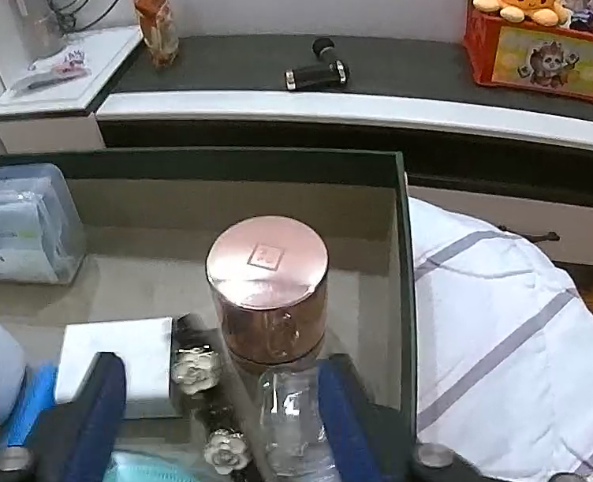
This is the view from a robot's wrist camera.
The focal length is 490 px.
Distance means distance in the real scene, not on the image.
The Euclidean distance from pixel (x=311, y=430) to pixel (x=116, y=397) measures 0.09 metres.
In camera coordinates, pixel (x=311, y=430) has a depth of 0.17 metres.
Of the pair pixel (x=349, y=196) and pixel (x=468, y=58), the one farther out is pixel (x=468, y=58).
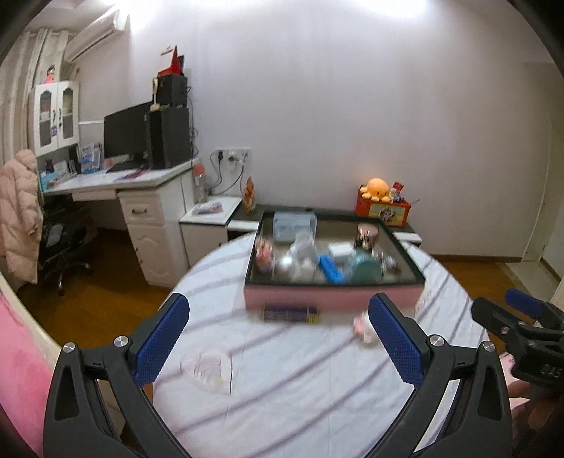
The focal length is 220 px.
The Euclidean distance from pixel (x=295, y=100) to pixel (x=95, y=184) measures 1.37 metres.
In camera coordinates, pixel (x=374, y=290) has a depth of 0.28 metres.
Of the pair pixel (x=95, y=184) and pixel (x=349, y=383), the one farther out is pixel (x=95, y=184).
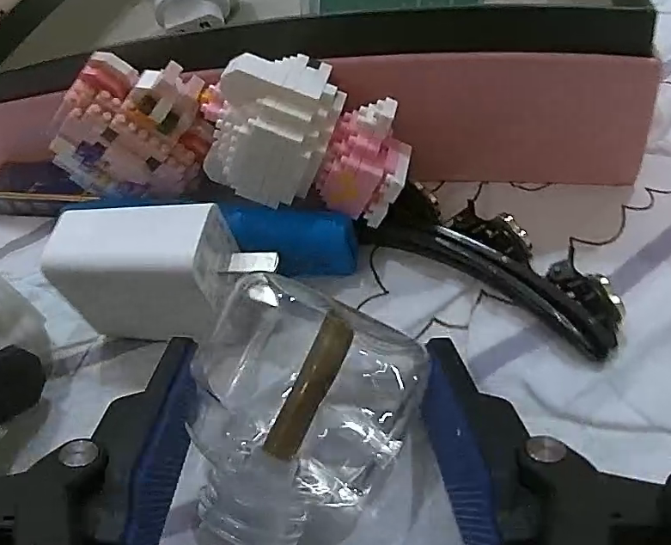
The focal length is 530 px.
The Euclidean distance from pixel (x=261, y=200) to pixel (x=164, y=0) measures 0.14 metres.
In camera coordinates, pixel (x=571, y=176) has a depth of 0.15 metres.
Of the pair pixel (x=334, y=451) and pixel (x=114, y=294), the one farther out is pixel (x=114, y=294).
